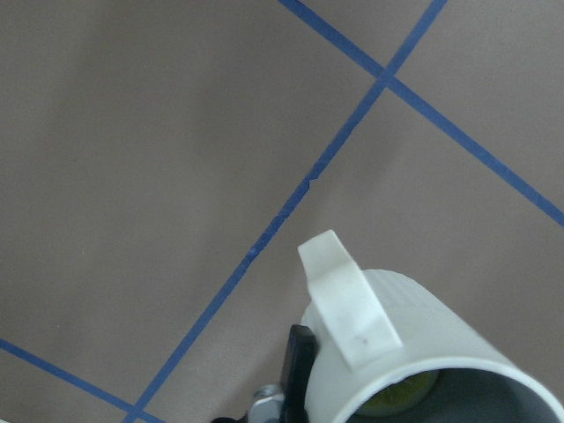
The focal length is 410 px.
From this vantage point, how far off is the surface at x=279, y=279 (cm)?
37.3
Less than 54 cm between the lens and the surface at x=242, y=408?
yep
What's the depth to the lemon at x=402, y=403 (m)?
0.214
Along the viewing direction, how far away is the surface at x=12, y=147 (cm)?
33.0
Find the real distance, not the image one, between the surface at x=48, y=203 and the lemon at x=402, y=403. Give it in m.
0.310
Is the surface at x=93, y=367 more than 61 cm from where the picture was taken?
nope
